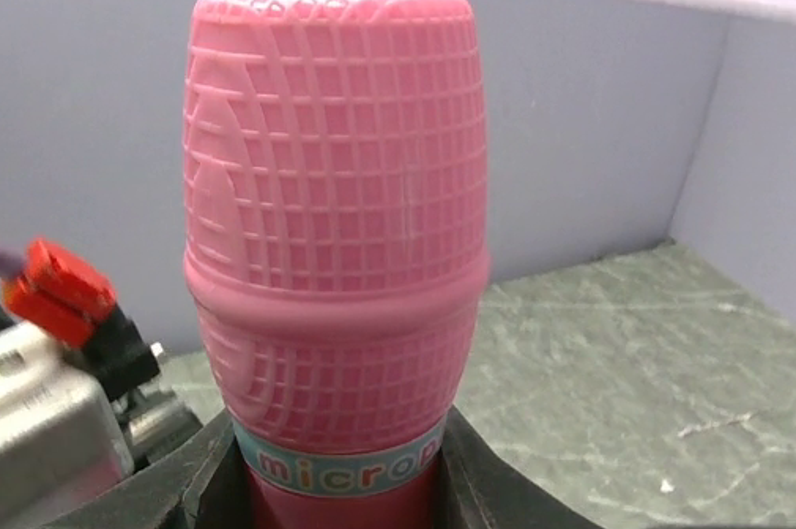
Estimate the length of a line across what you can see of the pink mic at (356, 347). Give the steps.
True span ≈ 3.8 cm
Endpoints: (206, 349), (469, 346)
Apparent span = √((469 - 206)² + (349 - 346)²) = 263 px
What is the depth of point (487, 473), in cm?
10.1
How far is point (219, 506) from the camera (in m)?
0.10
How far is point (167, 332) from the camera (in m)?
0.74
